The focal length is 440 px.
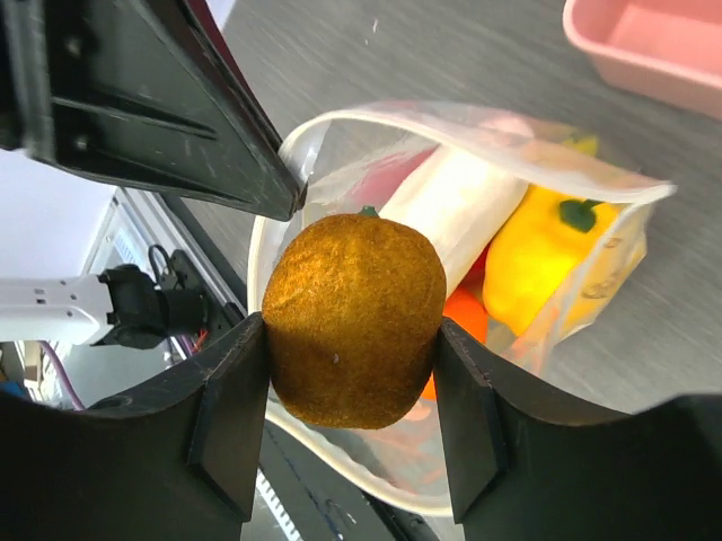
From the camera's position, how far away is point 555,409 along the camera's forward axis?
0.224 ft

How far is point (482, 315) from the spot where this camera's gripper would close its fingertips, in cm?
15.8

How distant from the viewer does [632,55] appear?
10.01 inches

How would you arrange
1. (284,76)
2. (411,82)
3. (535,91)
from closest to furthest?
(535,91) < (411,82) < (284,76)

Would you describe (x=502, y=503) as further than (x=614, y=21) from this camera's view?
No

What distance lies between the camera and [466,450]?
0.10 m

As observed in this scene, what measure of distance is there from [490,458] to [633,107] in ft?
1.10

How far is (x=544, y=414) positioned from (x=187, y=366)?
0.07 metres

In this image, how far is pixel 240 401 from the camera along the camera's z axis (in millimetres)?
101

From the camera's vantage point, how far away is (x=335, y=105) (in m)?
0.48

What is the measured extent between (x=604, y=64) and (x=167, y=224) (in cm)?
58.8

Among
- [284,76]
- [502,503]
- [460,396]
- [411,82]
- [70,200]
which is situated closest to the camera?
[502,503]

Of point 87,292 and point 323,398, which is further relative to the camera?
point 87,292

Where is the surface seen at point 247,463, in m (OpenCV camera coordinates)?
(-0.028, 0.048, 0.108)

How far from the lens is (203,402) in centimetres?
7.9

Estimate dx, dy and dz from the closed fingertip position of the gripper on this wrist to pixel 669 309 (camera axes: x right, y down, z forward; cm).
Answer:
(21.8, 1.0, 15.7)

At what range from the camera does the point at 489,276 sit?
0.25 m

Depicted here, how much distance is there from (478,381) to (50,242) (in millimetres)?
853

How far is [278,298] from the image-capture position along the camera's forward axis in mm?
124

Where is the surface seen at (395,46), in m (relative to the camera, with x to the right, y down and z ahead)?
(0.033, -0.224, 0.441)

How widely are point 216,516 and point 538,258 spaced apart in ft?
0.64

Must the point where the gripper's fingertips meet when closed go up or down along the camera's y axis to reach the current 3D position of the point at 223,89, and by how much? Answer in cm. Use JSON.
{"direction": "up", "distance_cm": 7.5}

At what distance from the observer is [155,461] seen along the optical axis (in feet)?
0.20

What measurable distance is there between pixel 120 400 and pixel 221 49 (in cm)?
12.2

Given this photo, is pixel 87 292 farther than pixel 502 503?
Yes

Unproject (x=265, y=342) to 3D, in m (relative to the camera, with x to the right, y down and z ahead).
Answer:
(-0.028, 0.021, 0.127)

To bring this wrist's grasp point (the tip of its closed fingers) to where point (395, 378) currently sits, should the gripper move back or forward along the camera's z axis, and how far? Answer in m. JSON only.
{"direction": "back", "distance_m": 0.026}
